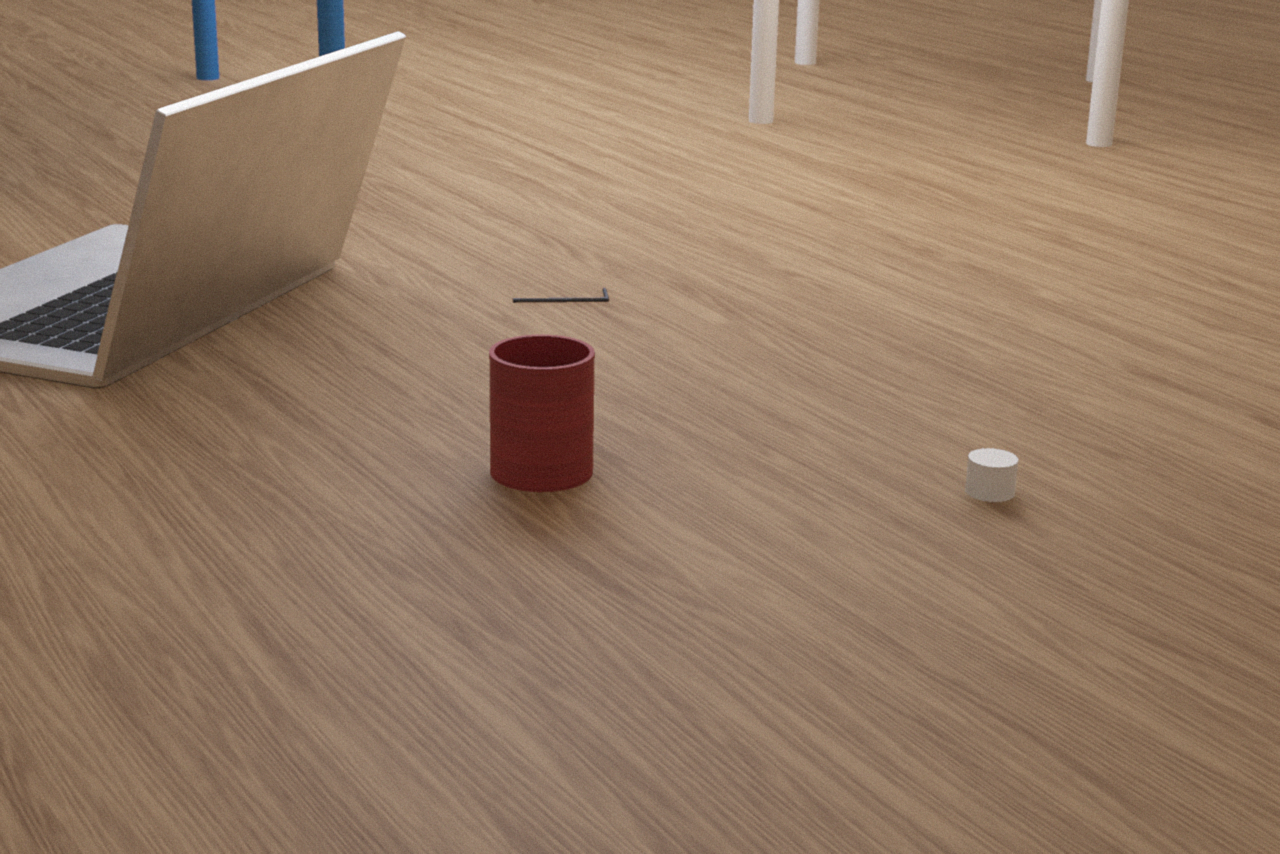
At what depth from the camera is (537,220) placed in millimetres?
1753

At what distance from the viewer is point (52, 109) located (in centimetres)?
215.2

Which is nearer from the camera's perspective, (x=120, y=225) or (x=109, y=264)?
(x=109, y=264)

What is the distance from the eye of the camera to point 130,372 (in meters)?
1.340

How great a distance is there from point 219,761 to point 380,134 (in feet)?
4.249

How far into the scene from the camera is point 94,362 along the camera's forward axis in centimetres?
133.0

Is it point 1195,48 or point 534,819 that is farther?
point 1195,48

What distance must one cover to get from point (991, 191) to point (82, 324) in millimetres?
921

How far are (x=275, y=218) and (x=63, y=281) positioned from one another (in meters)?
0.196

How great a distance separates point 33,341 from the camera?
136.6cm

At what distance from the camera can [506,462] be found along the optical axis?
116.5 centimetres

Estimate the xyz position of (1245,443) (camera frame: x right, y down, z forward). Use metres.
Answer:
(0.405, 0.011, 1.266)

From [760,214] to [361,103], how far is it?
0.453 meters

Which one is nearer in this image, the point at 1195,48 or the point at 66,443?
the point at 66,443

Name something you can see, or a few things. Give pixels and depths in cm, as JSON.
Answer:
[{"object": "hex key", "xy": [564, 299], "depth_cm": 152.1}, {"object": "cap", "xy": [991, 475], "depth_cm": 115.9}]

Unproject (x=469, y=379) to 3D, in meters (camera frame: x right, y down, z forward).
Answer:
(-0.122, -0.034, 1.349)

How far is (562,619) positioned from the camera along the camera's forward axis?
1.007 meters

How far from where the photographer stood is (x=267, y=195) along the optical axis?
4.628 feet
